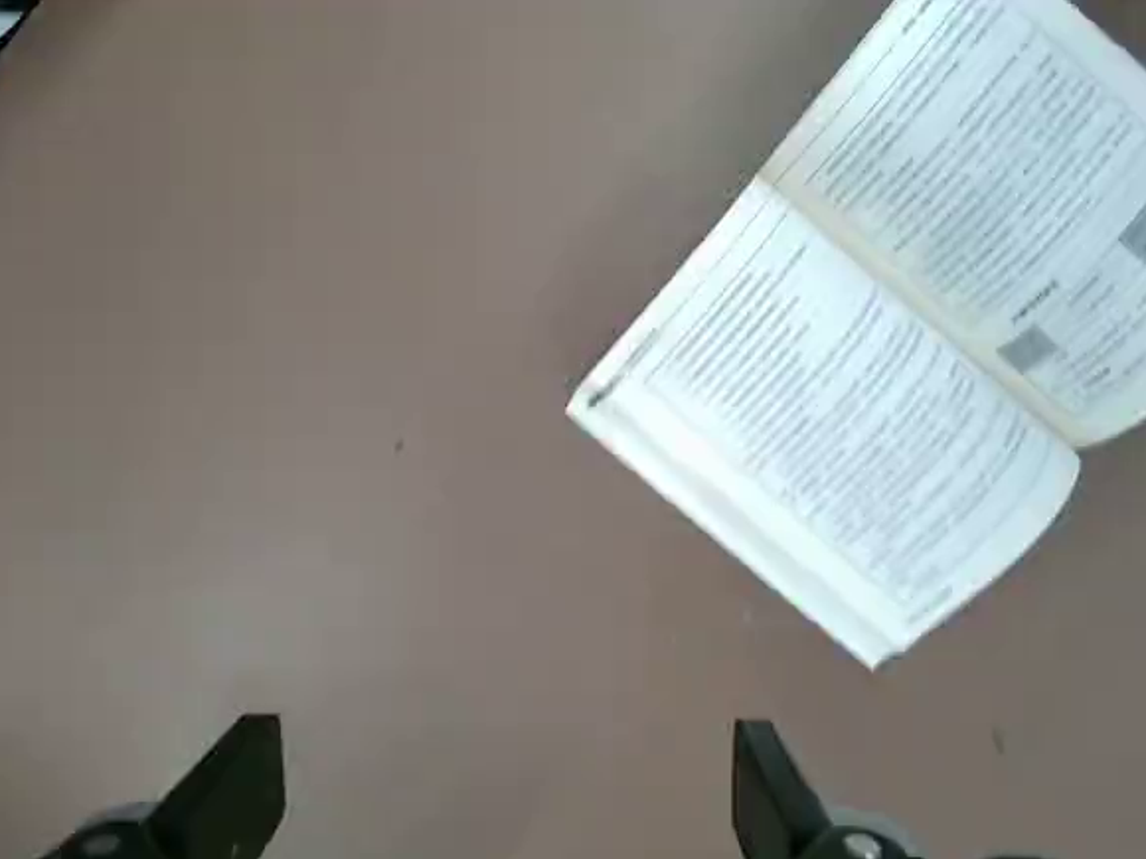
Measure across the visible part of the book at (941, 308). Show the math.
True size ≈ 33.7 cm
Endpoints: (735, 556), (1142, 68)
Size in the image = √((1142 - 735)² + (556 - 68)²) = 635 px
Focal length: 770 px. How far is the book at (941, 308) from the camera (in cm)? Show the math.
Distance from the camera = focal length · true size / size in the image = 770 · 33.7 / 635 = 40.9 cm
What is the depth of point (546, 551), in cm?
44.3
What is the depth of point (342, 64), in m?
0.410
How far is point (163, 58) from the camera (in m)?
0.409
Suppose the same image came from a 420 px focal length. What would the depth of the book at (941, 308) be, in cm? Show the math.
Distance from the camera = focal length · true size / size in the image = 420 · 33.7 / 635 = 22.3 cm
